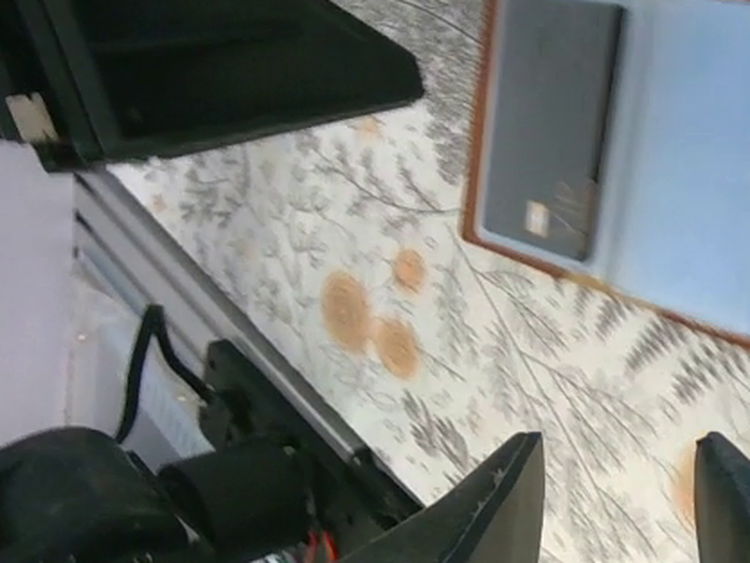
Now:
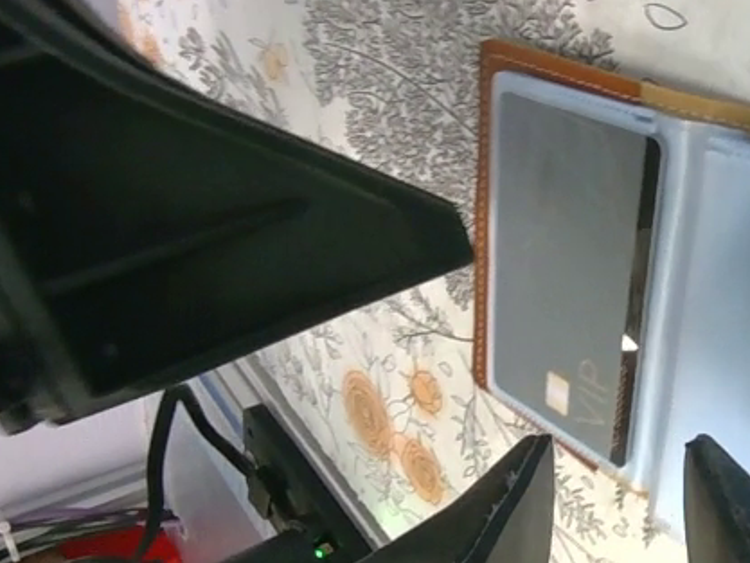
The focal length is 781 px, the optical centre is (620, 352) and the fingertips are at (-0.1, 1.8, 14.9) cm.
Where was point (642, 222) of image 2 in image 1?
[610, 66]
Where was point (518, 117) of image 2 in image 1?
[521, 10]
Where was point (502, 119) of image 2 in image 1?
[507, 14]
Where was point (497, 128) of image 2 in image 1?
[502, 22]
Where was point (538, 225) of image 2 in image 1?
[530, 89]
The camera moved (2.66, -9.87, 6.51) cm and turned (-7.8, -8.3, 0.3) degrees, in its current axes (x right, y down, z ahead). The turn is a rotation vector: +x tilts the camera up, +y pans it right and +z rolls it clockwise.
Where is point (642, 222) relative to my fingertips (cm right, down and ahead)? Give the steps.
Match in image 1: (610, 66)
Lens distortion: small
Corrected for the turn = (610, 66) rotated by (7.8, 8.3, -0.3) degrees = (725, -65)
Disparity in y = -65 - 222 = -287 px
Pixels from centre = -65 - 352 = -417 px
Depth = (focal length * move down - pixels from centre * move ahead) / disparity = (781 * (-9.87) - (-417) * 6.51) / (-287) = (-7708.47 - (-2714.67)) / (-287) = -4993.8 / (-287) = 17.4 cm
Right of the camera = (x - centre x) * depth / focal length = (642 - 620) * 17.4 / 781 = 0.5 cm
Down from the camera = (y - centre y) * depth / focal length = (222 - 352) * 17.4 / 781 = -2.9 cm
From the fingertips = (right, down, depth) - fingertips = (0.5, -2.9, 17.4) - (-0.1, 1.8, 14.9) = (0.6, -4.7, 2.5) cm
If I closed now, would that point be between the fingertips? no
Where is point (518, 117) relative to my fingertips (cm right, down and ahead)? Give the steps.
Match in image 1: (521, 10)
Lens distortion: small
Corrected for the turn = (521, 10) rotated by (7.8, 8.3, -0.3) degrees = (630, -122)
Disparity in y = -122 - 117 = -239 px
Pixels from centre = -122 - 352 = -474 px
Depth = (focal length * move down - pixels from centre * move ahead) / disparity = (781 * (-9.87) - (-474) * 6.51) / (-239) = (-7708.47 - (-3085.74)) / (-239) = -4622.73 / (-239) = 19.3 cm
Right of the camera = (x - centre x) * depth / focal length = (518 - 620) * 19.3 / 781 = -2.5 cm
Down from the camera = (y - centre y) * depth / focal length = (117 - 352) * 19.3 / 781 = -5.8 cm
From the fingertips = (right, down, depth) - fingertips = (-2.5, -5.8, 19.3) - (-0.1, 1.8, 14.9) = (-2.4, -7.6, 4.4) cm
If I closed now, would that point be between the fingertips? no
